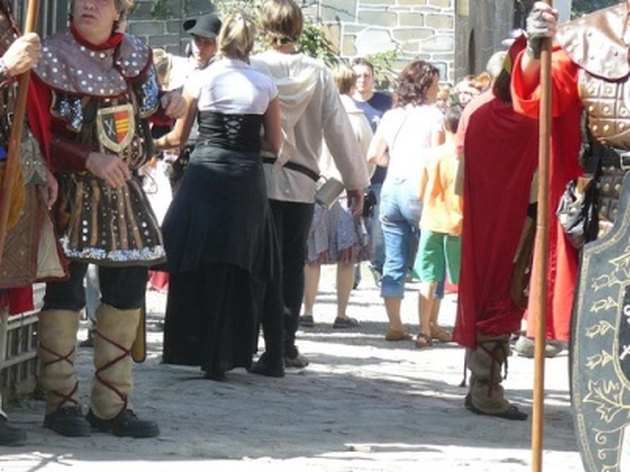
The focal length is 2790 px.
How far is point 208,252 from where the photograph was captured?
12440 millimetres

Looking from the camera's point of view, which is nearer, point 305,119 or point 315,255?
point 305,119

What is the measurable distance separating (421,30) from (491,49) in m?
5.10

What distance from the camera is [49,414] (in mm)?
10154

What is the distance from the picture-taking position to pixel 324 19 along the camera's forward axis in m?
29.3

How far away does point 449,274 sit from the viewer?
53.1 feet

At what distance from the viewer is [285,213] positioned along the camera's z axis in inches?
531

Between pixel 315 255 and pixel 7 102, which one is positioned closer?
pixel 7 102

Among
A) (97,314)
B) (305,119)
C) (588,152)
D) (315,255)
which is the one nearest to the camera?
(588,152)

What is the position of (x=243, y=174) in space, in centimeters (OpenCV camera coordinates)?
(-32, -28, 1243)

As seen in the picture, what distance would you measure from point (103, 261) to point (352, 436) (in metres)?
1.34

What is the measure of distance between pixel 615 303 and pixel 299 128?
5818mm

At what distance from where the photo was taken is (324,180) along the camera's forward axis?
15.2m

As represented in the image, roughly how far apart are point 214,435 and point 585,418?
2697 mm

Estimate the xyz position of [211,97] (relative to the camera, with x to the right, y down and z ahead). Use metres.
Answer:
(-0.46, -0.61, 12.30)

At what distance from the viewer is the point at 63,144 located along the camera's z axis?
990cm

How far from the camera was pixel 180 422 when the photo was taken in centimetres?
1080

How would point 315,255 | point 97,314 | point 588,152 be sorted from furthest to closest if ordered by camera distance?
point 315,255 > point 97,314 > point 588,152

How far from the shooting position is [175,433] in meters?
10.4

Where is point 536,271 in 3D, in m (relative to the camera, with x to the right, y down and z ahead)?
(0.64, 0.10, 8.10)

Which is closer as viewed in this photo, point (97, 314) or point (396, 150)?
point (97, 314)

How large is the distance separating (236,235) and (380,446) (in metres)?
2.34

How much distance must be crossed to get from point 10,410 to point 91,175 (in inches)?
54.0
